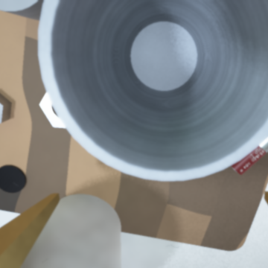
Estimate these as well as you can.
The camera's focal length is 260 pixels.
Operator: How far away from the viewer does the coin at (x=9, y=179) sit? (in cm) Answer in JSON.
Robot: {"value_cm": 18.9}
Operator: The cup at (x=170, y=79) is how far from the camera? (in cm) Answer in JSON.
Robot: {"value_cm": 15.6}
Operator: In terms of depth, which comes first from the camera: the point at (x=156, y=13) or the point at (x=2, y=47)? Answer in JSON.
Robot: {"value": "point at (x=156, y=13)"}
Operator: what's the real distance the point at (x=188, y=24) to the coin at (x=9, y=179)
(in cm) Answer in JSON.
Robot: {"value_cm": 15.5}
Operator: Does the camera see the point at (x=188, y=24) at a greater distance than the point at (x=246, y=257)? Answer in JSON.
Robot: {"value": false}
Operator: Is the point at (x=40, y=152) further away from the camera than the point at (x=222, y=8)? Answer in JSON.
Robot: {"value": true}
